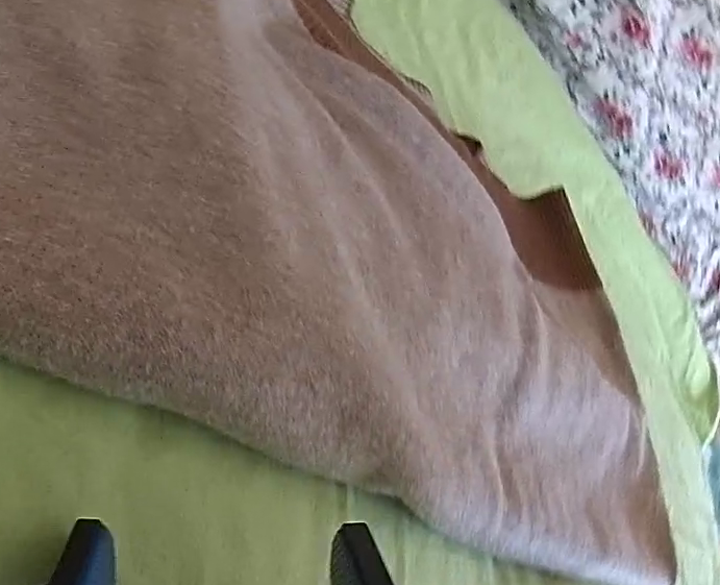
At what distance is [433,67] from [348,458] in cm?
37.8

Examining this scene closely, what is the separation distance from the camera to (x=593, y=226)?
2.163ft

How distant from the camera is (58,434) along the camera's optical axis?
11.3 centimetres

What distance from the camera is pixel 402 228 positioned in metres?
0.241

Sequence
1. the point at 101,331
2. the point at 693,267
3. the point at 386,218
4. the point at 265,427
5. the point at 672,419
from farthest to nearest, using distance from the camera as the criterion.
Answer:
the point at 693,267
the point at 672,419
the point at 386,218
the point at 265,427
the point at 101,331

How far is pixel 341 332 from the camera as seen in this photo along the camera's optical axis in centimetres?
16.9

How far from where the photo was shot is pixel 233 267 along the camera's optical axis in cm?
14.7

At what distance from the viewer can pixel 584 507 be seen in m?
0.311

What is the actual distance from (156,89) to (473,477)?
162mm

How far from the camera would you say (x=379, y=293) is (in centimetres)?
21.0

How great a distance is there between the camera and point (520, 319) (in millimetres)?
295

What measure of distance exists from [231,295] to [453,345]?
11.8 centimetres

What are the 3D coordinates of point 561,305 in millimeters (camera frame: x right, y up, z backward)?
(142, -6, -439)

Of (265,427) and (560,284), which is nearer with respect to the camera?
(265,427)

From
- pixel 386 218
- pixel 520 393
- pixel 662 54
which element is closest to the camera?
pixel 386 218

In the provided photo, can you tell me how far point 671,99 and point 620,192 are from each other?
4.78 inches

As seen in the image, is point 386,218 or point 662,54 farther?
point 662,54

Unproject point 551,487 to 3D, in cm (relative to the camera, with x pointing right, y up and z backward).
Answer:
(9.2, -8.6, -28.2)

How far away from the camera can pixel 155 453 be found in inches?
5.13

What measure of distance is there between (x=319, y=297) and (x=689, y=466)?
69.0 cm

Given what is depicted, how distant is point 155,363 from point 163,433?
17 mm

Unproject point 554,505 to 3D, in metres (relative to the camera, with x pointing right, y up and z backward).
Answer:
(0.094, -0.094, -0.279)

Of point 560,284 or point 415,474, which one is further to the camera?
point 560,284
